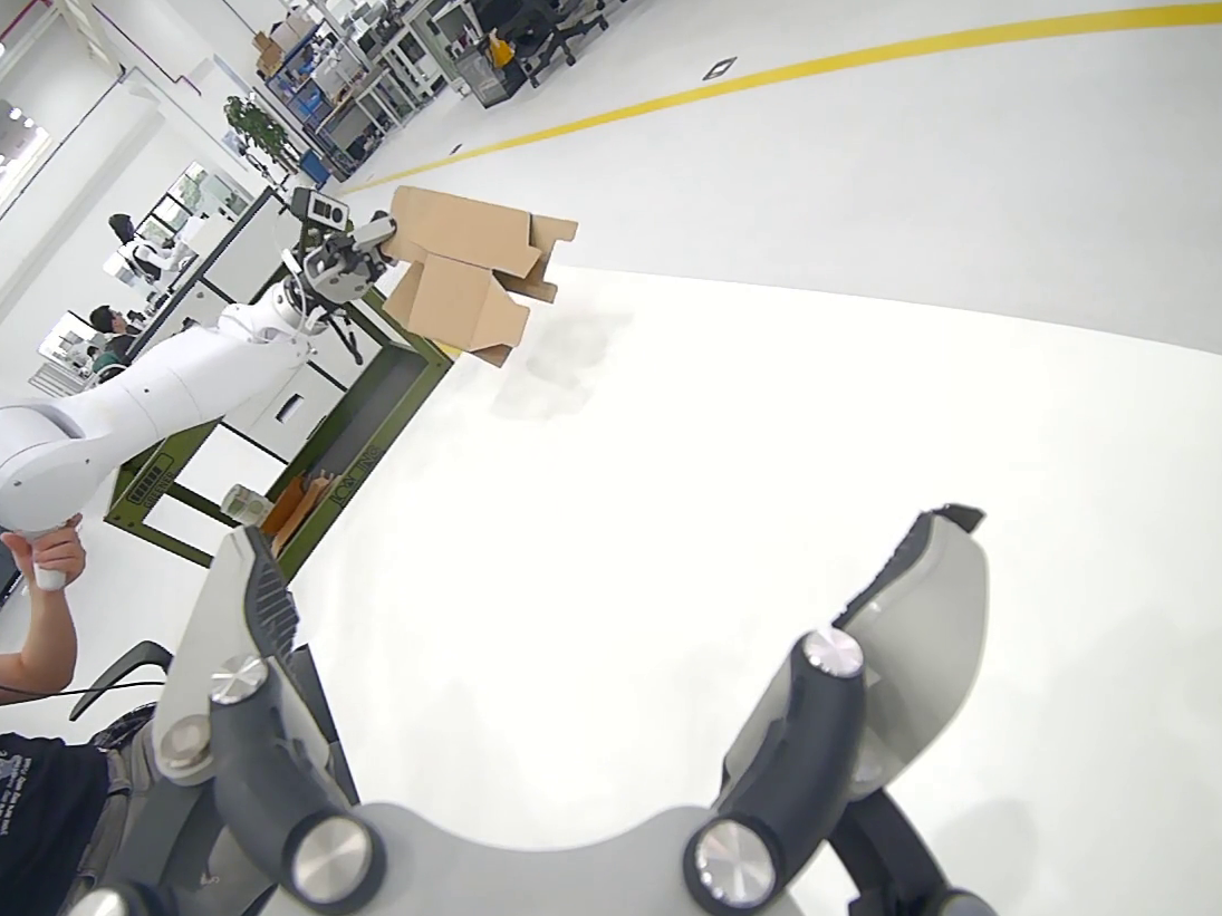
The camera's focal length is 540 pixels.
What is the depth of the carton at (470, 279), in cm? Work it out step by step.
Actual size ≈ 15.8 cm
Endpoints: (455, 348), (487, 203)
Size in pixels = √((487 - 455)² + (348 - 203)²) = 148 px
Depth = focal length × actual size / size in pixels = 540 × 15.8 / 148 = 57.6 cm
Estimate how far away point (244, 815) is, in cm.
6.2
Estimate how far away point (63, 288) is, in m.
4.07
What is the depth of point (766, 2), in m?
2.13
